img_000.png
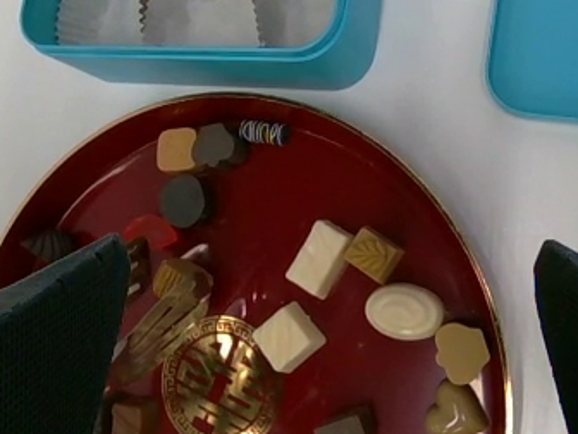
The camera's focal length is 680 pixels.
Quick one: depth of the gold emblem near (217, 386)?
Approx. 0.360 m
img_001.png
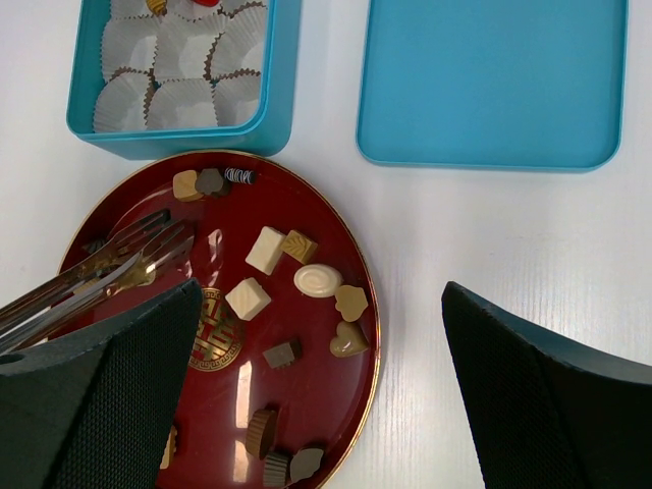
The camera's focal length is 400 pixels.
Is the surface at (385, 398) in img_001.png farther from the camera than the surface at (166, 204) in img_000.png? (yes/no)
No
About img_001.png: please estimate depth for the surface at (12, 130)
Approx. 0.436 m
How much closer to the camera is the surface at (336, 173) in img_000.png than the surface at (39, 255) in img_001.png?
0.060 m
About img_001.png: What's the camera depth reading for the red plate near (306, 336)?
Approx. 0.318 m
